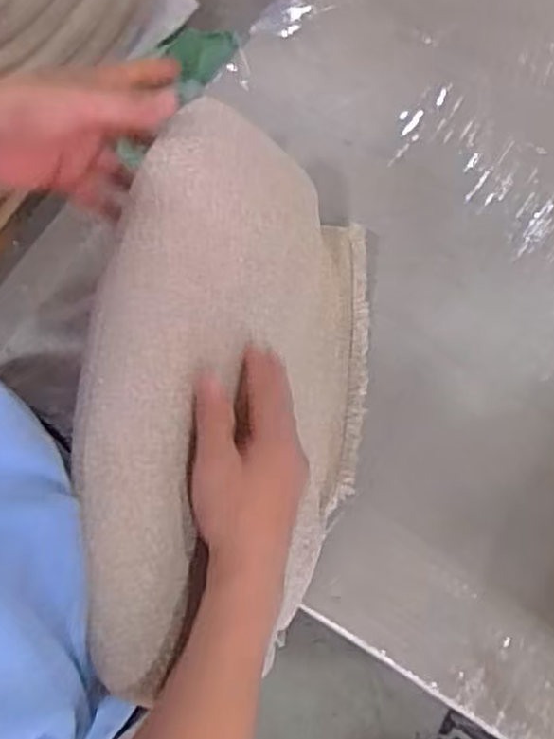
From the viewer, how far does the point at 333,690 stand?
4.282 feet

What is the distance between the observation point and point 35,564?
0.371m

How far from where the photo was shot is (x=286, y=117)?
75.3 cm

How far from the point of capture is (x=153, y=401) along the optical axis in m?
0.494

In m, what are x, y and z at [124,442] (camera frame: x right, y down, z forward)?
(-0.098, 0.049, 0.480)

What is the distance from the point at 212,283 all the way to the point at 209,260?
0.058 ft

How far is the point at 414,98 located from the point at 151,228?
376 mm

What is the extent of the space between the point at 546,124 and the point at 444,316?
238mm

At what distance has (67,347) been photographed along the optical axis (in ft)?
2.318

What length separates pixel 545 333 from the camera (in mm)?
673

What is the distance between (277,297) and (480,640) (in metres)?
0.346

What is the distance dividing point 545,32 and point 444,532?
54.2 cm

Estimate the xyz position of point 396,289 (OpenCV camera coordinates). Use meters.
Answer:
(0.119, -0.078, 0.694)

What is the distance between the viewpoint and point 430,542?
2.076 ft

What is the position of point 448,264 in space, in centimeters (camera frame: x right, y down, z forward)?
(17.2, -10.4, 69.9)

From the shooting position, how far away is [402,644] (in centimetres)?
61.9

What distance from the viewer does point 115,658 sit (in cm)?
45.7

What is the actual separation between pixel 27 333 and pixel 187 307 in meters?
0.251
